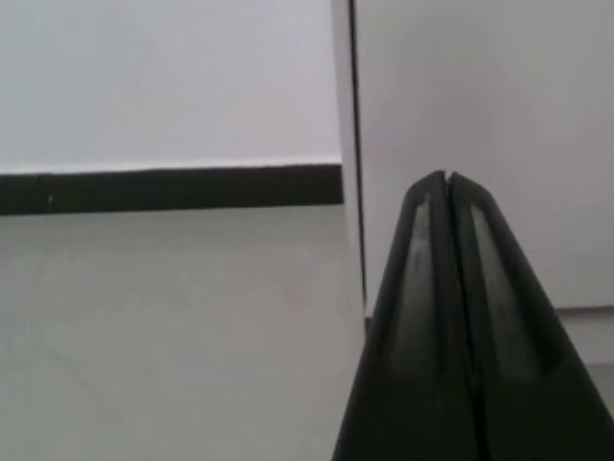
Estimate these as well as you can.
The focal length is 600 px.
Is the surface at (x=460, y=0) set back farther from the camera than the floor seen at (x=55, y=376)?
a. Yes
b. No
b

